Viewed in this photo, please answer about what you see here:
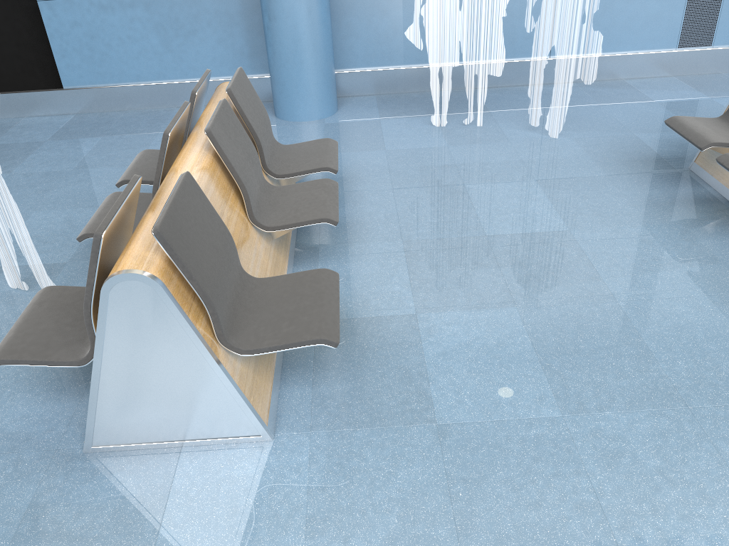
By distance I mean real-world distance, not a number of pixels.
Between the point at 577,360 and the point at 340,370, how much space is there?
40.4 inches

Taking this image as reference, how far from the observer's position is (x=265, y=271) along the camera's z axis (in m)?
3.05

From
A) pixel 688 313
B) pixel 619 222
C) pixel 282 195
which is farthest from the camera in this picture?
pixel 619 222

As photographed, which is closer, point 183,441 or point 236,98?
point 183,441

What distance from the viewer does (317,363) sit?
9.20 ft

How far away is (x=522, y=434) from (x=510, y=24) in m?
4.71

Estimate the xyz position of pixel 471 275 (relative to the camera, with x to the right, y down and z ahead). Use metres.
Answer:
(0.57, 0.01, 3.35)

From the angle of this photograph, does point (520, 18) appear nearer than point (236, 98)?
No

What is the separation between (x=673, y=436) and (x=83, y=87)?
592 cm

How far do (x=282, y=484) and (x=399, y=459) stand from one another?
1.41 feet

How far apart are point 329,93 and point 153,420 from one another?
3.98 metres

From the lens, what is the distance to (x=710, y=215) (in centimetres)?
378

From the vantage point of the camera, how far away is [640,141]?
4844mm

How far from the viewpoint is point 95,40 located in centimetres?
590

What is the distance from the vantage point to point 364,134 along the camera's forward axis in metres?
5.30

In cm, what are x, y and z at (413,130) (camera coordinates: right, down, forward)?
(42, -120, 531)

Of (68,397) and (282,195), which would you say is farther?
(282,195)

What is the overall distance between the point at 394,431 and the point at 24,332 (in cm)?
147

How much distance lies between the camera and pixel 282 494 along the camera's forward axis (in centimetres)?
221

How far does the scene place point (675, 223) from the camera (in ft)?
12.2

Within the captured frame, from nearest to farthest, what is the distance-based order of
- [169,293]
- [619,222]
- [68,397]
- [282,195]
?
1. [169,293]
2. [68,397]
3. [282,195]
4. [619,222]

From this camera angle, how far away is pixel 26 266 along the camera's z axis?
3678 mm

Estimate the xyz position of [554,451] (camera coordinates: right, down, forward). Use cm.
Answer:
(70, 65, 231)
